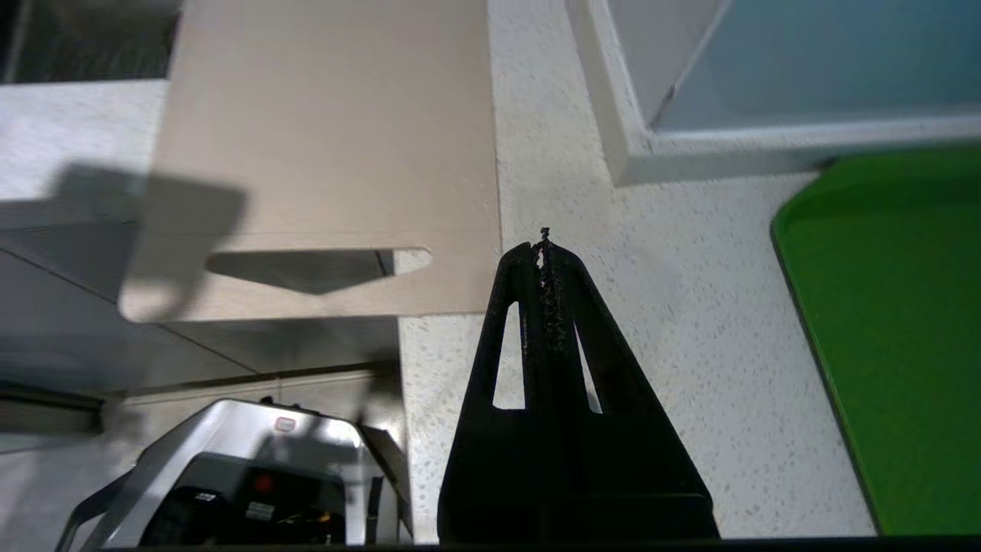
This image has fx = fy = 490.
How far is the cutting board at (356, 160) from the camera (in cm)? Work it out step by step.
Actual size ≈ 24.3 cm
Edges: (154, 160), (494, 160)
Size in the image = 494 − 154 = 340 px
Depth = focal length × actual size ÷ size in the image = 490 × 24.3 ÷ 340 = 35.0 cm
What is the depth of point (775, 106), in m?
0.334
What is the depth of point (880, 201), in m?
0.373
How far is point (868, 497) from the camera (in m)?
0.284
